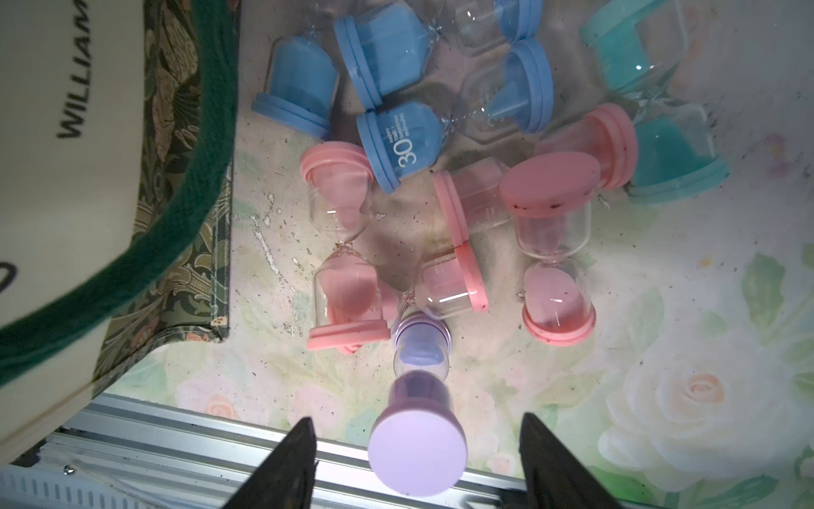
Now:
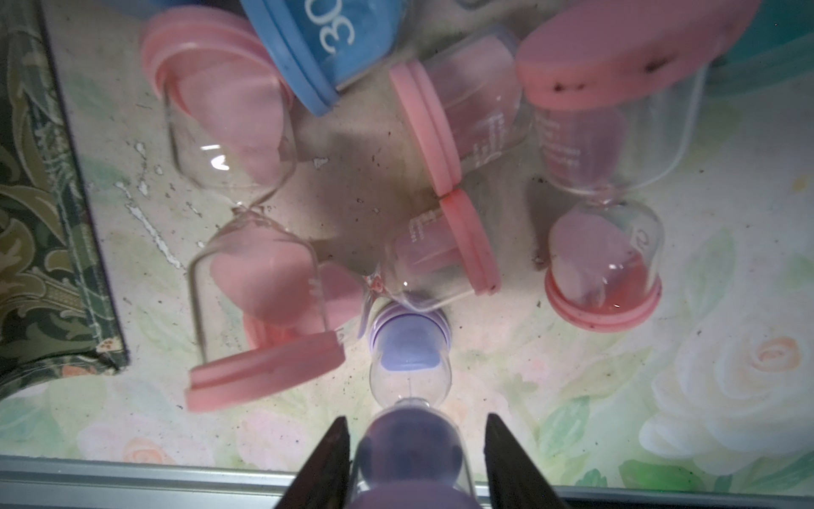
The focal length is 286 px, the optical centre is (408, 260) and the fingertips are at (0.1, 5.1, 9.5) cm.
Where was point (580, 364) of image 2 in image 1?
[550, 377]
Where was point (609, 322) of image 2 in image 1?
[559, 338]
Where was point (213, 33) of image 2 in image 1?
[343, 154]
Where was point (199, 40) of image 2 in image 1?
[336, 158]
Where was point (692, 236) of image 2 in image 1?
[631, 289]
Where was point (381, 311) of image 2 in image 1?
[406, 318]
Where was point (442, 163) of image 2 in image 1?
[457, 228]
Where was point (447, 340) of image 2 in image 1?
[448, 345]
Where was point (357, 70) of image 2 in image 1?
[413, 174]
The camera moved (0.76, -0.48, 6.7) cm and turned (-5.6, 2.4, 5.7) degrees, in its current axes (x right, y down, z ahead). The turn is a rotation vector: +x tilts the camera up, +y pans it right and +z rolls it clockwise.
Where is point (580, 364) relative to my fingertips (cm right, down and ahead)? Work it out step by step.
Match in image 1: (550, 377)
Lens distortion: small
Corrected for the turn = (550, 377) rotated by (5.6, -2.4, -5.7) degrees = (540, 330)
Parallax in x = 540 − 580 = -40 px
Pixels from centre = 540 − 408 = 132 px
Depth = (focal length × move right − pixels from centre × move ahead) ÷ parallax = (286 × 0.76 − 132 × 6.7) ÷ (-40) = (217.36 − 884.4) ÷ (-40) = -667.04 ÷ (-40) = 16.7 cm
Right of the camera ≈ 10.0 cm
Down from the camera ≈ 5.6 cm
From the fingertips = (right, down, depth) − fingertips = (10.0, 5.6, 16.7) − (0.1, 5.1, 9.5) = (9.9, 0.5, 7.2) cm
Would the fingertips close on that exact spot? no
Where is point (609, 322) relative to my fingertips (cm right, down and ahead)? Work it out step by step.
Match in image 1: (559, 338)
Lens distortion: small
Corrected for the turn = (559, 338) rotated by (5.6, -2.4, -5.7) degrees = (547, 293)
Parallax in x = 547 − 609 = -62 px
Pixels from centre = 547 − 408 = 139 px
Depth = (focal length × move right − pixels from centre × move ahead) ÷ parallax = (286 × 0.76 − 139 × 6.7) ÷ (-62) = (217.36 − 931.3) ÷ (-62) = -713.94 ÷ (-62) = 11.5 cm
Right of the camera ≈ 8.1 cm
Down from the camera ≈ 2.3 cm
From the fingertips = (right, down, depth) − fingertips = (8.1, 2.3, 11.5) − (0.1, 5.1, 9.5) = (8.0, -2.8, 2.0) cm
Would the fingertips close on that exact spot? no
